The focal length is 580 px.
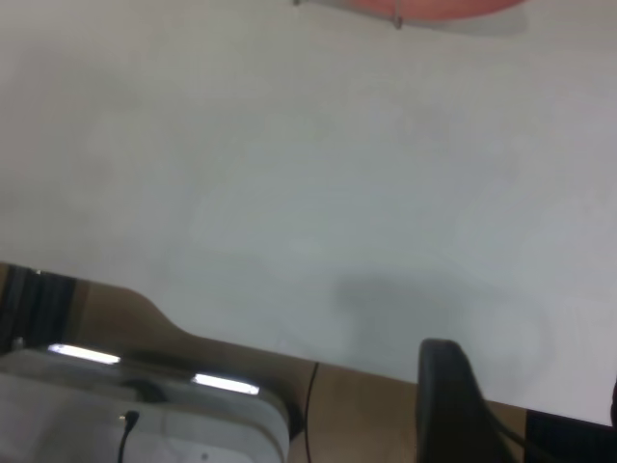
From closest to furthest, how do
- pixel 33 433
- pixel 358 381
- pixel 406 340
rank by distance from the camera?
pixel 406 340
pixel 33 433
pixel 358 381

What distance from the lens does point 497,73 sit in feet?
1.575

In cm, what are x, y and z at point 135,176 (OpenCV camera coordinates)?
(-13.6, -4.9, 47.6)

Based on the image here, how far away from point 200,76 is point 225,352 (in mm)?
736

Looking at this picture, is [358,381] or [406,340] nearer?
[406,340]

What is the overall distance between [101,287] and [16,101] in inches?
6.53

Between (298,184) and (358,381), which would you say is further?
(358,381)

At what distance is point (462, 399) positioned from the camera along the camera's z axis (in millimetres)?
99

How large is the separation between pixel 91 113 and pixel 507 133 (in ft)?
1.107

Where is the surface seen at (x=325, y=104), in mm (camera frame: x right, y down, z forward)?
(18, -108, 479)

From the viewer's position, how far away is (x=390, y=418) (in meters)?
1.125

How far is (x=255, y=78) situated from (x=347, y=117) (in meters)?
0.081

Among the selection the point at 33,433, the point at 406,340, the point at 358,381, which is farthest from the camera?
the point at 358,381

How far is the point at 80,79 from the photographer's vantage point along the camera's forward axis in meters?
0.482

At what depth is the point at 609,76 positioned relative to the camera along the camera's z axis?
0.479 metres

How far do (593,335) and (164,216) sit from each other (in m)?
0.352

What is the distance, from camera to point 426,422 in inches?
3.78

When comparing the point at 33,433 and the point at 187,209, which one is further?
the point at 33,433

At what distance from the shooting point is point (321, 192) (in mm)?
474

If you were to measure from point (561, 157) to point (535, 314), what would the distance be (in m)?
0.128

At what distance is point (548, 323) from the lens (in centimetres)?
46.5

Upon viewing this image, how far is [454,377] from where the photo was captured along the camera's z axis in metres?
0.106

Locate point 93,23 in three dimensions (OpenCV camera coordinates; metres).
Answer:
(-0.172, -0.174, 0.485)
